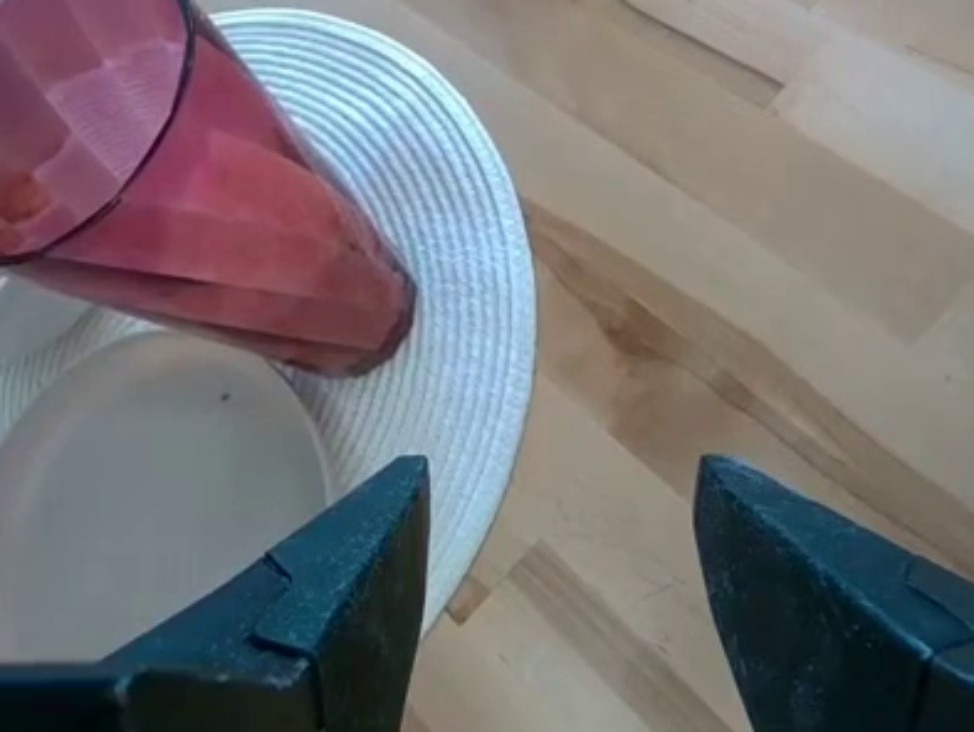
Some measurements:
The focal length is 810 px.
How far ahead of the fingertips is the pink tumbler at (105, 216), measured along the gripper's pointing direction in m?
0.088
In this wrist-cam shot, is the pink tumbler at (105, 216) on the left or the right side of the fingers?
left
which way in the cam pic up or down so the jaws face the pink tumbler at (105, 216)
up
